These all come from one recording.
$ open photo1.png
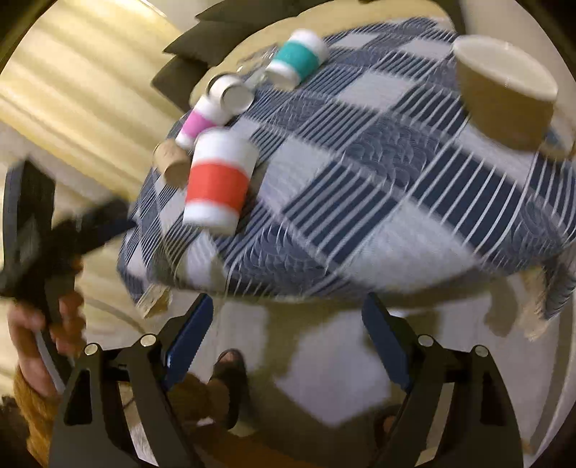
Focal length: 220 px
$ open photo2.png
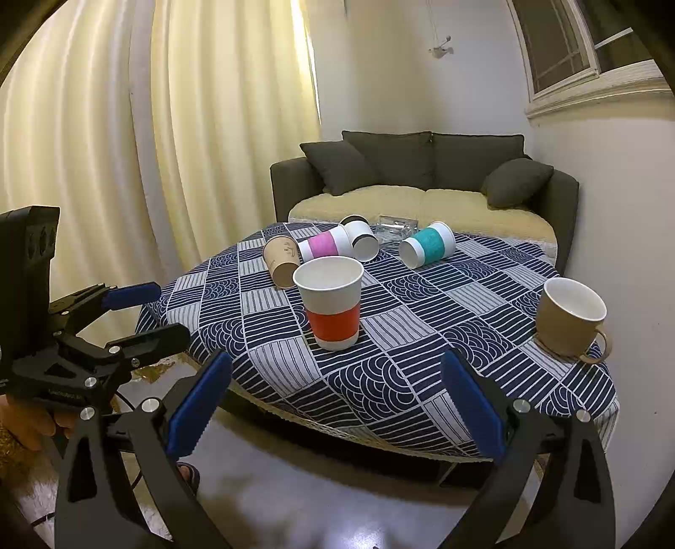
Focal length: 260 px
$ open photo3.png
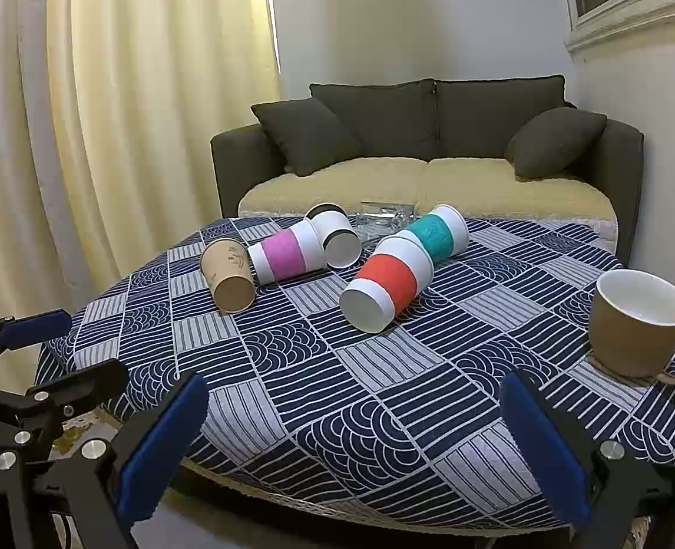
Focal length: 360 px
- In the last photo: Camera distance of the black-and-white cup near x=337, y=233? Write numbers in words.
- Forty-eight centimetres.
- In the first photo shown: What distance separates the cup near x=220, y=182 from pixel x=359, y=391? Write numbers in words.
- Fifty-five centimetres.
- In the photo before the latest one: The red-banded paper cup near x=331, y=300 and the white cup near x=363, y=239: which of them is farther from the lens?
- The white cup.
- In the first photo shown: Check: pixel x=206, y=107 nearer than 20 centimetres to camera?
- No.
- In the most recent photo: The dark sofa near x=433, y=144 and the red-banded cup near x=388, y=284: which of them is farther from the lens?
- The dark sofa.
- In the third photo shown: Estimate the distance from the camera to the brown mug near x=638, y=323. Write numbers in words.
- Twenty centimetres.
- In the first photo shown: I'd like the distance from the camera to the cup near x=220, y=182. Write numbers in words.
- Nineteen centimetres.
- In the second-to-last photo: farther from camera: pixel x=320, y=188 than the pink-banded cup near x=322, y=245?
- Yes.
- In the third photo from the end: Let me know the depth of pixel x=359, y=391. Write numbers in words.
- Forty-three centimetres.
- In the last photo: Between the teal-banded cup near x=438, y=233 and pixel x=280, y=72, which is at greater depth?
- Pixel x=280, y=72.
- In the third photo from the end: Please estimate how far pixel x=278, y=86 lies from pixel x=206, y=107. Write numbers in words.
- Twelve centimetres.
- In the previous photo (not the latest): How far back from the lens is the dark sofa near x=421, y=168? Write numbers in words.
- One hundred twenty-eight centimetres.
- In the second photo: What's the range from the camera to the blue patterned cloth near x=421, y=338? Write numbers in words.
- Twenty-nine centimetres.
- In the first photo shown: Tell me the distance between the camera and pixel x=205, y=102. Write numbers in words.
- Twenty-nine centimetres.
